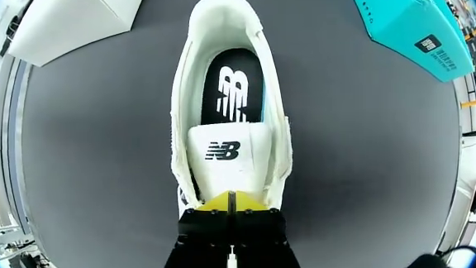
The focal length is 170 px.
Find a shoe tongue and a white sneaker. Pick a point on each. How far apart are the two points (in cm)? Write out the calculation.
Shoe tongue: at (229, 154), depth: about 11.1 cm
White sneaker: at (230, 129), depth: about 11.6 cm
Gap in the image plane: about 1.6 cm
Depth gap = 11.6 - 11.1 = 0.5 cm
Distance = sqrt(gap in the image plane^2 + depth gap^2) = sqrt(1.6^2 + 0.5^2) = 1.7 cm
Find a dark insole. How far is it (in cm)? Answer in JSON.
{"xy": [232, 94], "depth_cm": 15.8}
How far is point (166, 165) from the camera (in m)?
0.198
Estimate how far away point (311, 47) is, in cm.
20.4
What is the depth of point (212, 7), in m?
0.094
